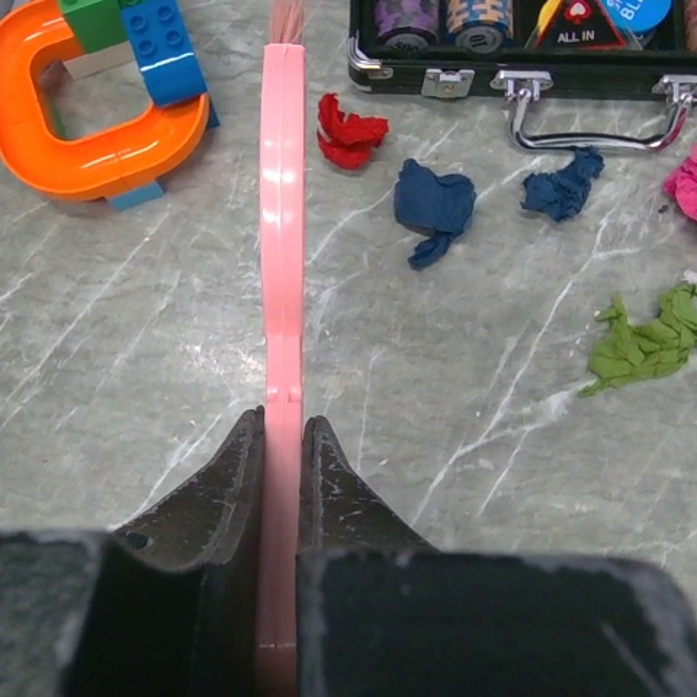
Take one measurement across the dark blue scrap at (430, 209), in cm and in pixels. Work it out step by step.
True size ~ 5.7 cm
Edge pixels: (413, 267), (441, 175)
Size in the image = sqrt((441 - 413)**2 + (267 - 175)**2) = 96 px
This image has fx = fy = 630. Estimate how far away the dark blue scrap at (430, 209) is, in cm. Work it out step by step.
Distance from the camera = focal length * true size / size in the image = 630 * 5.7 / 96 = 37.4 cm
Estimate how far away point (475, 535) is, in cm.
36.2
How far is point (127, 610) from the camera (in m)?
0.038
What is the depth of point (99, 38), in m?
0.377
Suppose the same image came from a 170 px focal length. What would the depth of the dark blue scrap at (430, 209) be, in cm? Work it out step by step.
Distance from the camera = focal length * true size / size in the image = 170 * 5.7 / 96 = 10.1 cm
